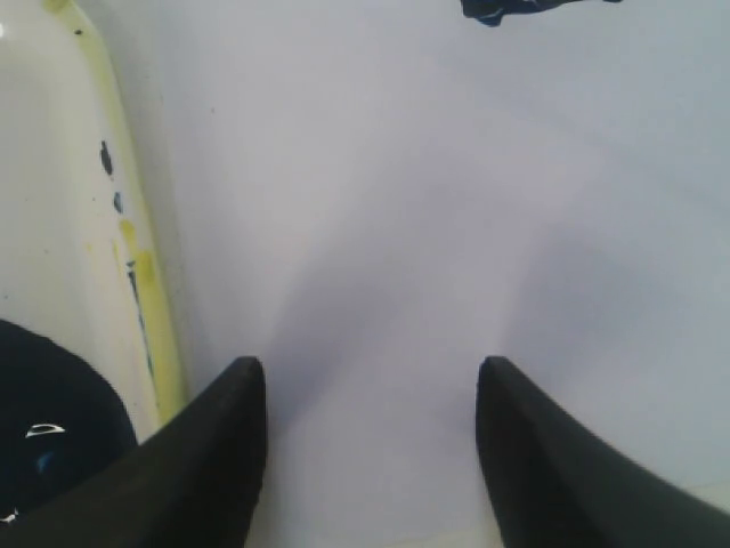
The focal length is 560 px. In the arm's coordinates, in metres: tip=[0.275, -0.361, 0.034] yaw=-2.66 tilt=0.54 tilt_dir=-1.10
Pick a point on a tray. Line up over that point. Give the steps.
Tray: at (69, 228)
Spot straight below the gripper: (370, 394)
Offset right in the picture ≈ -0.071 m
Offset up in the picture ≈ 0.038 m
Picture right, in the arm's axes = (cos(yaw), sin(yaw)) = (cos(-2.66), sin(-2.66)) = (-0.886, -0.463)
Picture up, in the arm's axes = (-sin(yaw), cos(yaw)) = (0.463, -0.886)
Move = offset right * picture right + offset up * picture up = -0.071 * (-0.886, -0.463) + 0.038 * (0.463, -0.886) = (0.080, -0.001) m
New position = tip + move = (0.275, -0.361) + (0.080, -0.001) = (0.355, -0.362) m
Length of the move = sqrt(0.080^2 + (-0.001)^2) = 0.080 m
Lined up before the move (within 0.02 m)? 0.080 >= 0.02, so no
